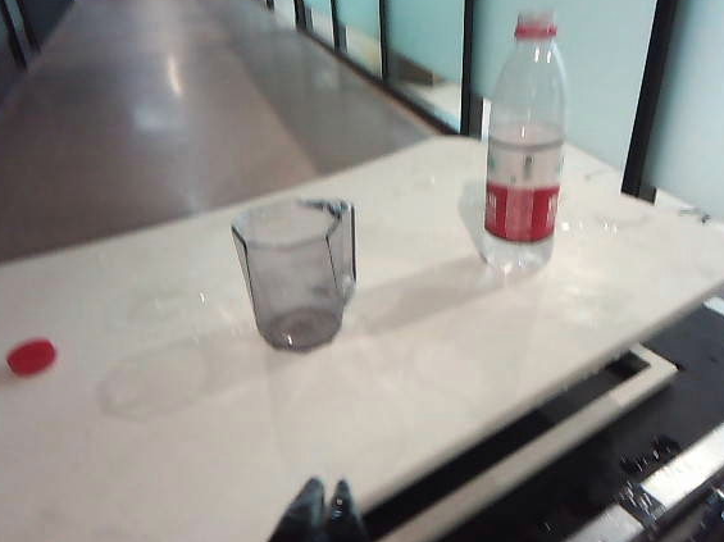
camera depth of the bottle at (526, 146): 47.4 cm.
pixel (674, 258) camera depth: 54.5 cm.
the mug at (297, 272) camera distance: 41.7 cm.
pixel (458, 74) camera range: 252.4 cm.
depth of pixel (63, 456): 38.7 cm.
